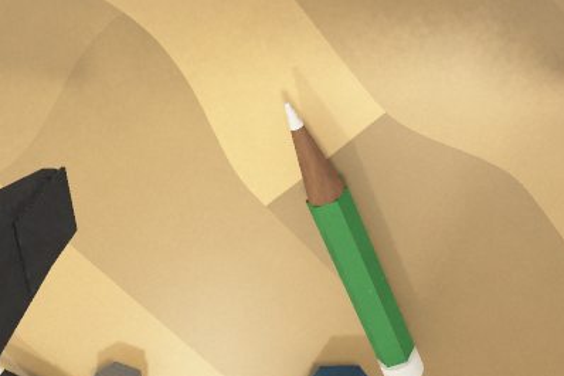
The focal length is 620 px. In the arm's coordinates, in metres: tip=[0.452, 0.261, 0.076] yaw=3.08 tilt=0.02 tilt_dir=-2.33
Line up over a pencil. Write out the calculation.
Pencil: at (356, 260)
Going straight down, the gripper lands at: (371, 95)
Gap right in the image ≈ -0.003 m
Gap up in the image ≈ -0.038 m
Image right, in the arm's axes = (cos(yaw), sin(yaw)) = (cos(3.08), sin(3.08)) = (-0.998, 0.062)
Image up, in the arm's axes = (-sin(yaw), cos(yaw)) = (-0.062, -0.998)
Move = gap right × image right + gap up × image up = -0.003 × (-0.998, 0.062) + (-0.038) × (-0.062, -0.998) = (0.005, 0.038) m
Target = tip + move = (0.452, 0.261) + (0.005, 0.038) = (0.457, 0.299) m
Length of the move = √(0.005² + 0.038²) = 0.038 m
Lined up already (within 0.02 m)? 0.038 ≥ 0.02, so no
